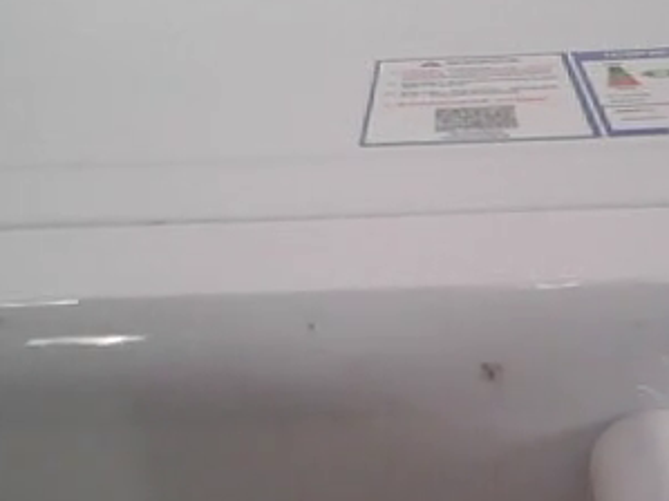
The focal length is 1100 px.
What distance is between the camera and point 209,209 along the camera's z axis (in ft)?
0.60

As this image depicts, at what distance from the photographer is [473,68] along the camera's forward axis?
255mm

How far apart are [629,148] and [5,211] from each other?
0.351ft

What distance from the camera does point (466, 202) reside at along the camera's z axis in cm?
17.8

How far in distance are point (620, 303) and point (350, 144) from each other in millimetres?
76

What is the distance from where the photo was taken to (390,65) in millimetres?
263

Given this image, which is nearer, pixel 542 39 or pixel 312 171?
pixel 312 171

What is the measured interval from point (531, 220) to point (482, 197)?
0.50 inches

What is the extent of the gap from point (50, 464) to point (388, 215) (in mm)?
62

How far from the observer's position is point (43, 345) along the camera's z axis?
15.7cm

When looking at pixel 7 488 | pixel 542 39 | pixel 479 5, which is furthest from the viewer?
pixel 479 5

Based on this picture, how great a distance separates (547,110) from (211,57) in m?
0.10

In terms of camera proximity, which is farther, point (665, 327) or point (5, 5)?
point (5, 5)

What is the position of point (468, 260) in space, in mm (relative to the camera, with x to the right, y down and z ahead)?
(19, 1, 158)

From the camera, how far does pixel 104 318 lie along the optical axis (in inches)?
6.13

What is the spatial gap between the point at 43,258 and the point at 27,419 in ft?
0.08

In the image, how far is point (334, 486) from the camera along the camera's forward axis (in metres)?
0.16

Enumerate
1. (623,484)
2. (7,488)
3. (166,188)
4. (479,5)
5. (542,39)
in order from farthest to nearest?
(479,5) → (542,39) → (166,188) → (7,488) → (623,484)

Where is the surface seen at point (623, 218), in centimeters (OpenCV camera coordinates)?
(4.4, -0.5, 16.7)

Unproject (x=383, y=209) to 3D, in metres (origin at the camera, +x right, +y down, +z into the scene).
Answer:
(0.008, -0.007, 0.179)

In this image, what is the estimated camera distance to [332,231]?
17.1 cm

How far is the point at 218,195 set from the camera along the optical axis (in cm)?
19.0

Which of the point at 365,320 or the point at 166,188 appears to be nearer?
the point at 365,320
